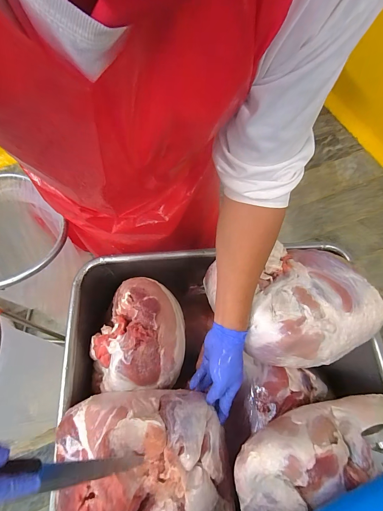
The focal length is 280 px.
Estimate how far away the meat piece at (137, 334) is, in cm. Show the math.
Edges: (137, 277), (137, 389)
Actual size ≈ 25.8 cm
Size in the image = 389 - 277 = 112 px
Distance = focal length · actual size / size in the image = 280 · 25.8 / 112 = 64.5 cm
